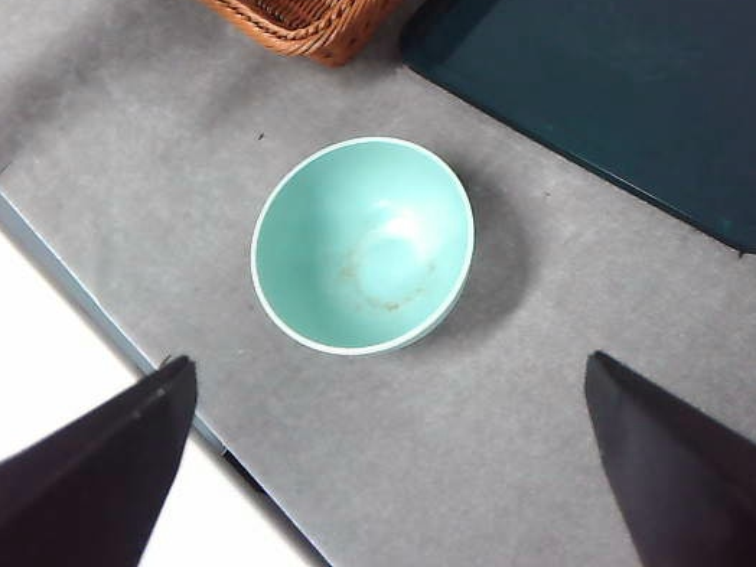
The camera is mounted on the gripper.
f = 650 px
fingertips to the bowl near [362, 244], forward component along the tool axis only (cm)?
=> About 25.7 cm along the axis.
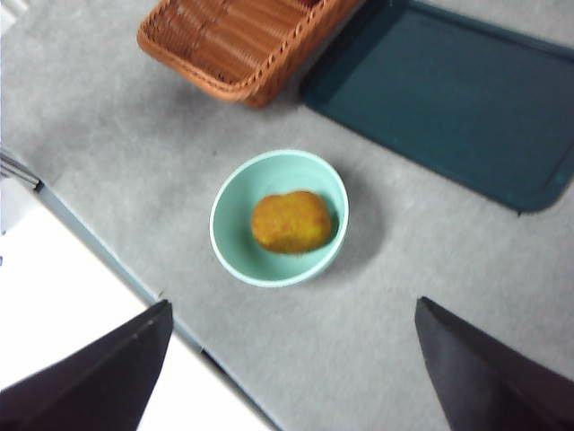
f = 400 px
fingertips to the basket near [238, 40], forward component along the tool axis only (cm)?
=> About 42.5 cm along the axis.
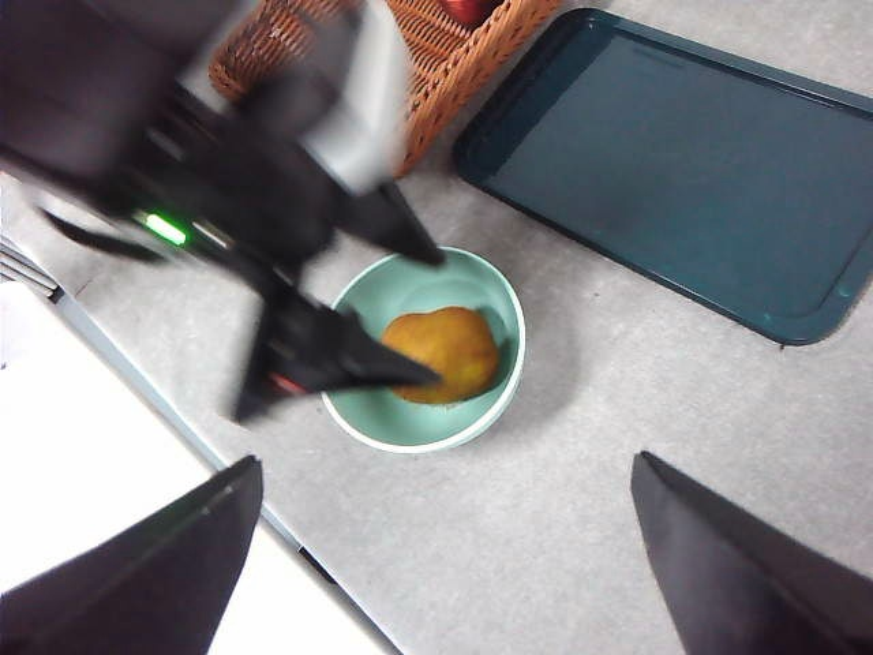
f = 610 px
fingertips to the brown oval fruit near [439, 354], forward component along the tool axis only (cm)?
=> About 20.2 cm along the axis.
